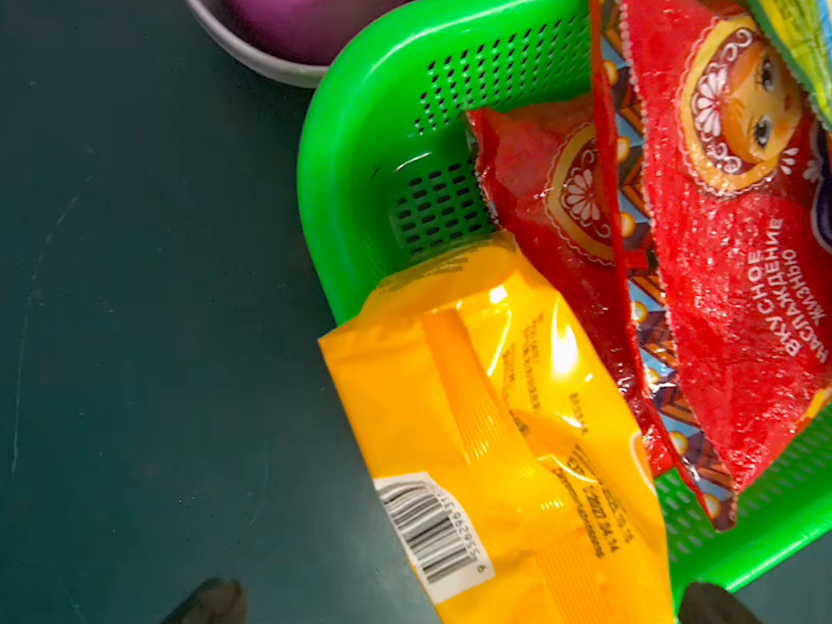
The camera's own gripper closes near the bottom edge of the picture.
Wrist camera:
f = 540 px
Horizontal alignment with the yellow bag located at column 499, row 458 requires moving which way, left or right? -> right
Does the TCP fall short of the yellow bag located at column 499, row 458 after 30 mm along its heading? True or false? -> True.
